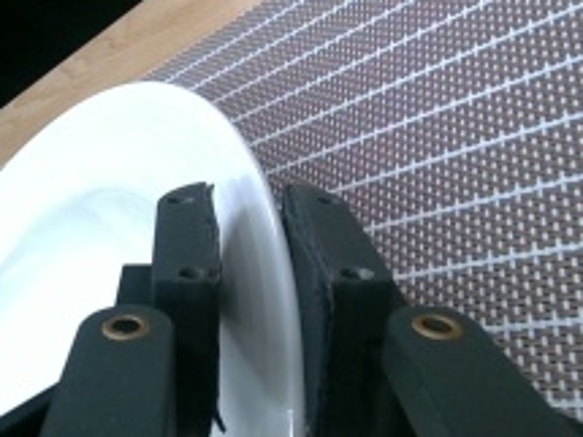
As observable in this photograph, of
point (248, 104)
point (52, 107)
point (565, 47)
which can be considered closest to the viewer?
point (565, 47)

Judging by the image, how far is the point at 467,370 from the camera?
6.4 cm

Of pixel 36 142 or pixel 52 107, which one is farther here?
pixel 52 107

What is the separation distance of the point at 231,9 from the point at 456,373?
0.623 ft

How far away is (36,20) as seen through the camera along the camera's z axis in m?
1.269

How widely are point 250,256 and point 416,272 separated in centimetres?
4.9

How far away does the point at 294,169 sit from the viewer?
16.0 centimetres

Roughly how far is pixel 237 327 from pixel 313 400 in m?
0.014

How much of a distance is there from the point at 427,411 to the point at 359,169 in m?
0.090

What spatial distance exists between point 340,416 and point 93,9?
1.420 meters

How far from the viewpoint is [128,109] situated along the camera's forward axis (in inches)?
6.25

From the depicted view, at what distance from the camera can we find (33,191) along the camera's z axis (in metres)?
0.191

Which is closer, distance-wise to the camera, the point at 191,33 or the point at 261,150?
the point at 261,150

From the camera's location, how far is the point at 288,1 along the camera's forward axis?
0.197 meters

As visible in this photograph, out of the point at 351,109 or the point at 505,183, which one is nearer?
the point at 505,183

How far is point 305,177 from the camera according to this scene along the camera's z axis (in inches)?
6.16

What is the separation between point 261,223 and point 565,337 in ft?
0.173

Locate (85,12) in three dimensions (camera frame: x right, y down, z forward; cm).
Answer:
(-48.3, -48.5, 131.4)

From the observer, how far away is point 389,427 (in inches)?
2.81

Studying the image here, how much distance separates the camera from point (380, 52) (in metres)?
0.158

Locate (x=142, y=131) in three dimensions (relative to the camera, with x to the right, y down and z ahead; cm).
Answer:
(-4.0, -2.3, 15.2)

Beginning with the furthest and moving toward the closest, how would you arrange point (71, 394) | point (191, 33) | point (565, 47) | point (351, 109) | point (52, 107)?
point (52, 107) → point (191, 33) → point (351, 109) → point (565, 47) → point (71, 394)

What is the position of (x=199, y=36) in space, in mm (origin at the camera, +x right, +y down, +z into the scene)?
(-37, -73, 232)
